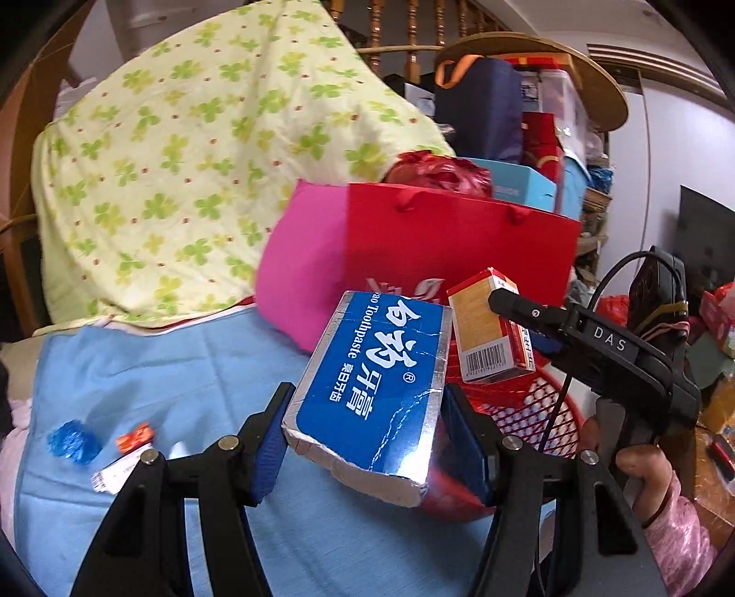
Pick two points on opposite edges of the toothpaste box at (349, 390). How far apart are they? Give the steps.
Real size ≈ 5.5 cm
Opposite edges: (300, 380), (440, 409)
Size in the image = √((440 − 300)² + (409 − 380)²) = 143 px
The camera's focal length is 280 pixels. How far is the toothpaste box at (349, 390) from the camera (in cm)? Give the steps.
Distance = focal length × real size / size in the image = 280 × 5.5 / 143 = 10.8 cm
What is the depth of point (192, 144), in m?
0.71
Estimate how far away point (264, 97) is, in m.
0.64
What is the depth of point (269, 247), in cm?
64.6
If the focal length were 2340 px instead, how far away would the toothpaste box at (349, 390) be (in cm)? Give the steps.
Distance = focal length × real size / size in the image = 2340 × 5.5 / 143 = 90.0 cm
